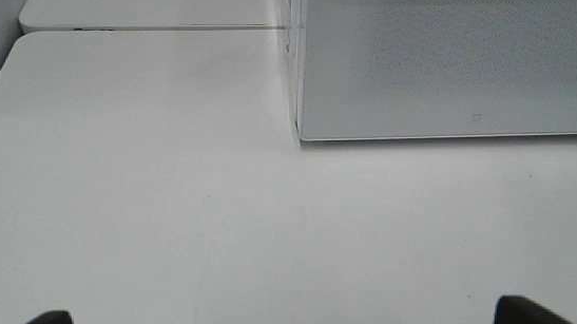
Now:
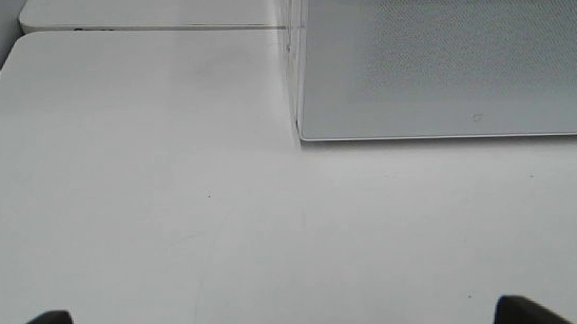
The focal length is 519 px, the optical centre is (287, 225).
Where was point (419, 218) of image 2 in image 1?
[418, 219]
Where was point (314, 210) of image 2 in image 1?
[314, 210]
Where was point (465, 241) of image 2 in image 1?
[465, 241]
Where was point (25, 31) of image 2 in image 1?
[25, 31]
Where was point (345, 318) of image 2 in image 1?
[344, 318]
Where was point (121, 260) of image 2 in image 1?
[121, 260]
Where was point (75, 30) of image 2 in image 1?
[75, 30]
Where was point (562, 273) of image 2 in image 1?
[562, 274]
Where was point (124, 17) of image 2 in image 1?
[124, 17]
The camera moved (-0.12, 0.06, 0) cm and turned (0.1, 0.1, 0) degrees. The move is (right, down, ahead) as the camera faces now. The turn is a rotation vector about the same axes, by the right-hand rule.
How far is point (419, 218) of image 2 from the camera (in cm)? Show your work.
Same point in image 1: (418, 219)
Lens distortion: small
Without the rotation = (418, 219) rotated by (-0.1, -0.1, 0) degrees = (417, 220)
Parallax in x = 417 - 419 = -2 px, too small to triangulate
Estimated depth ≈ 49.1 cm
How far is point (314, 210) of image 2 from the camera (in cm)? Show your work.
Same point in image 1: (314, 210)
Lens distortion: small
Without the rotation = (314, 210) rotated by (-0.1, -0.1, 0) degrees = (313, 211)
Parallax in x = 313 - 314 = -1 px, too small to triangulate
Estimated depth ≈ 49.8 cm
